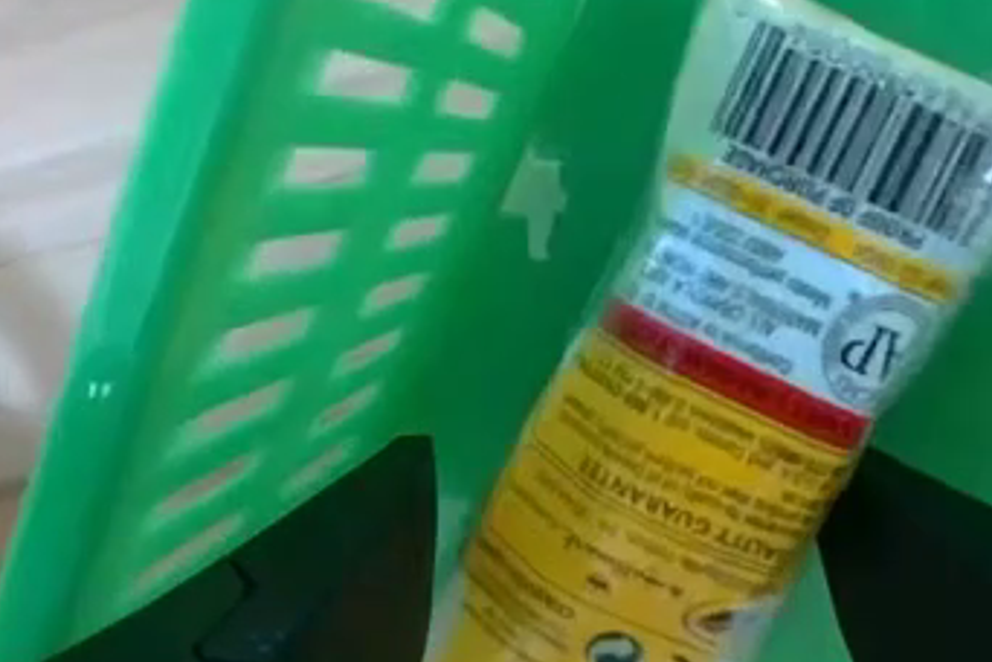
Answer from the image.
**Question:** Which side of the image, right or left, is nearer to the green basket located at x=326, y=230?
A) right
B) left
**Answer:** B) left

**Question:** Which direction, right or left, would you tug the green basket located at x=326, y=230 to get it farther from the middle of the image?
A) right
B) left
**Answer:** B) left

